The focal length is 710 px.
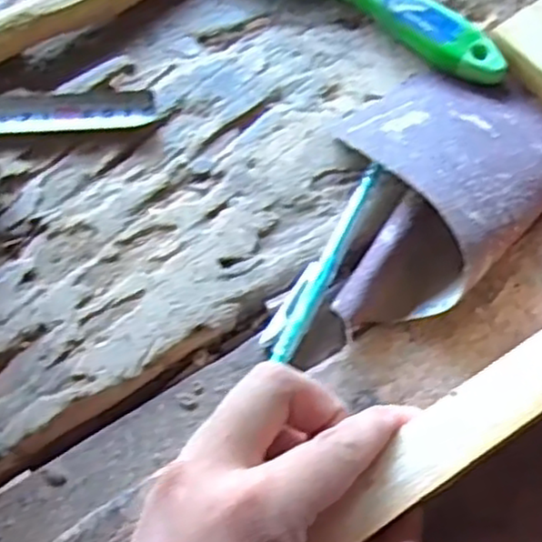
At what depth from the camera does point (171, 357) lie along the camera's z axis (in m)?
0.300

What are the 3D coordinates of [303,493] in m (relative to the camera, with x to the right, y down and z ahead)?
(0.009, 0.065, 0.203)

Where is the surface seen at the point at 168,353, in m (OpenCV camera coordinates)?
(-0.044, 0.035, 0.299)

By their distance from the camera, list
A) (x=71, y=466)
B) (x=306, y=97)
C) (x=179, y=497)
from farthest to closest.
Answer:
(x=306, y=97) > (x=71, y=466) > (x=179, y=497)

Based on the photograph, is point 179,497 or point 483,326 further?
point 483,326

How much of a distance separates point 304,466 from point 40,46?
0.919 ft

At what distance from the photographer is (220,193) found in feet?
1.099

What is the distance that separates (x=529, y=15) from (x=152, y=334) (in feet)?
0.810

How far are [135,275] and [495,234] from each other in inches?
6.08

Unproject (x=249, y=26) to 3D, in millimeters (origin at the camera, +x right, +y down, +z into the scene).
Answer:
(-12, -129, 394)

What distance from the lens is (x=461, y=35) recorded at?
0.365 m

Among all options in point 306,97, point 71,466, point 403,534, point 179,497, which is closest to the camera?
point 179,497

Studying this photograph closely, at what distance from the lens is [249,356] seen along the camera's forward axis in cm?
30.5

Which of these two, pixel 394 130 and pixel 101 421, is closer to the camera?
pixel 101 421

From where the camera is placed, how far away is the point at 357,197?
327mm

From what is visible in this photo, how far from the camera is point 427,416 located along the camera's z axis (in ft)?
0.813

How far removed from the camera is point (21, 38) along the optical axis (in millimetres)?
366

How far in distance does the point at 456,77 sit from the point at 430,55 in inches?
0.70

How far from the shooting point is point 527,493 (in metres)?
0.271

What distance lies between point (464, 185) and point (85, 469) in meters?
0.197

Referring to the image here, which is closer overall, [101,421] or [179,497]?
[179,497]

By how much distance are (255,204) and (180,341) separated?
7.5 centimetres

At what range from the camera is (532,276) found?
12.71 inches
